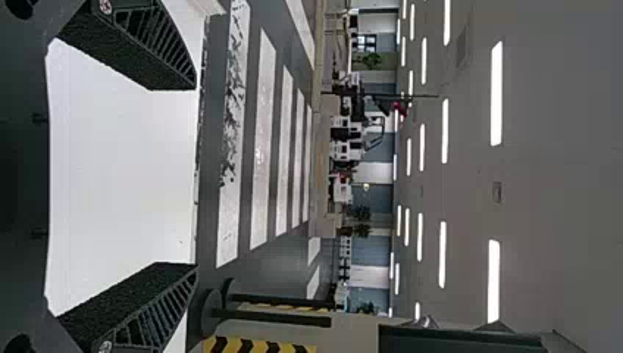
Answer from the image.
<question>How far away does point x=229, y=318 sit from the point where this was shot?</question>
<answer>From the lens, point x=229, y=318 is about 2.22 metres away.</answer>
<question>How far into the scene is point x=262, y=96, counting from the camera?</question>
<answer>From where the picture was taken, point x=262, y=96 is about 3.35 metres away.</answer>
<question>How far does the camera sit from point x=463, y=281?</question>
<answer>Point x=463, y=281 appears at a camera distance of 4.87 metres.</answer>
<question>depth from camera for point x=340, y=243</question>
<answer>The camera is separated from point x=340, y=243 by 13.60 metres.</answer>
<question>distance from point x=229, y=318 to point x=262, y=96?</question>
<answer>Point x=229, y=318 and point x=262, y=96 are 2.15 metres apart.</answer>
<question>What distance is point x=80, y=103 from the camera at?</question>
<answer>In camera coordinates, point x=80, y=103 has a depth of 0.36 metres.</answer>
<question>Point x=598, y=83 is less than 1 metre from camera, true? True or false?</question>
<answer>False.</answer>
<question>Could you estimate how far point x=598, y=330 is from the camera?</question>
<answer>In camera coordinates, point x=598, y=330 has a depth of 2.16 metres.</answer>
